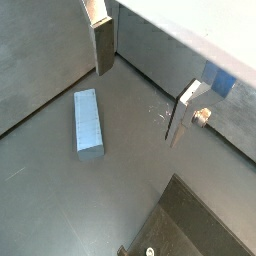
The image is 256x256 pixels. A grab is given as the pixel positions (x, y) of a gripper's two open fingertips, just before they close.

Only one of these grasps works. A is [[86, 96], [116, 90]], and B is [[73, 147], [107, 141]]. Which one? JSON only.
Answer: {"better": "B", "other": "finger_hits_object"}

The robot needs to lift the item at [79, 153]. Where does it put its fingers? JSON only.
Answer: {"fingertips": [[71, 129], [105, 121]]}

